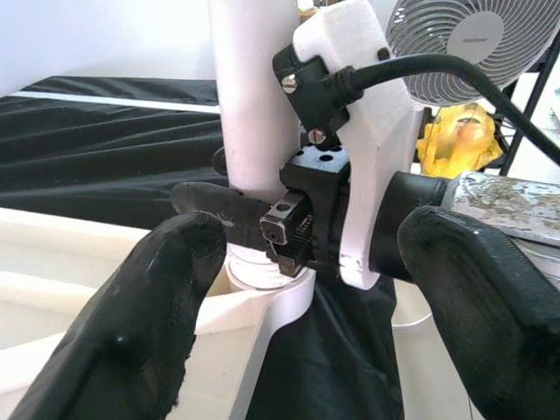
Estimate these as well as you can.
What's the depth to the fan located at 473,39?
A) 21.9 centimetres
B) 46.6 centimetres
B
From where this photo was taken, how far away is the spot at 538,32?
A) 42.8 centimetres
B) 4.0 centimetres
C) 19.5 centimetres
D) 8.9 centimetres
A
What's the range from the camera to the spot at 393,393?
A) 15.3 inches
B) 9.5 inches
B
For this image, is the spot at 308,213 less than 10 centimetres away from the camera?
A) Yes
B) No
B
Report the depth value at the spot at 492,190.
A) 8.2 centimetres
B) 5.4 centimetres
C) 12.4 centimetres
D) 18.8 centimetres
C
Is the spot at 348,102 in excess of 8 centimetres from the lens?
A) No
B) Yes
B
